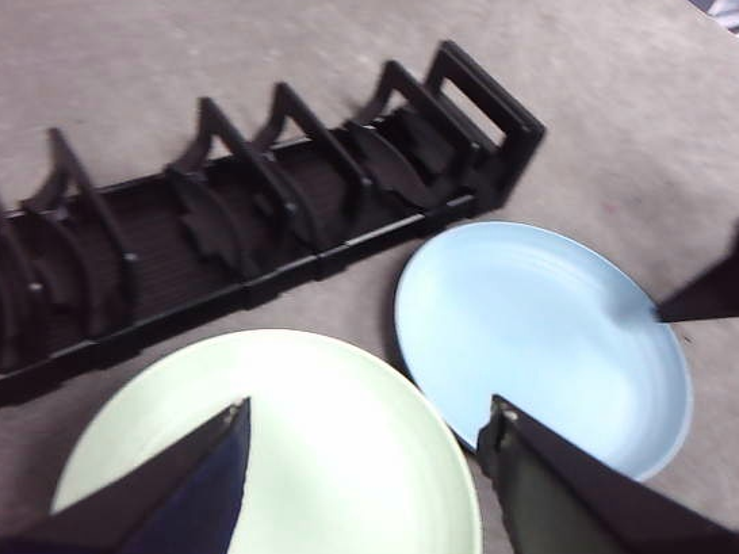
The green plate at <334, 467> is at a depth of 33 centimetres.
The camera is separated from the blue plate at <543, 340> by 43 centimetres.
Point <398, 39> appears at a camera distance of 62 centimetres.
The photo places point <114, 240> at a depth of 31 centimetres.
Comparing point <433, 537> with point <98, 146>, the object at greater depth is point <98, 146>.
Between the green plate at <334, 467> and the blue plate at <543, 340>, the distance is 18 centimetres.
The camera sees point <413, 42> at a depth of 62 centimetres.
